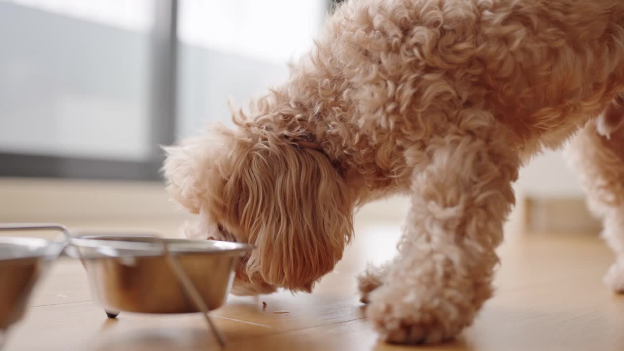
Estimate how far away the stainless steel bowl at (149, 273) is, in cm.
68.2
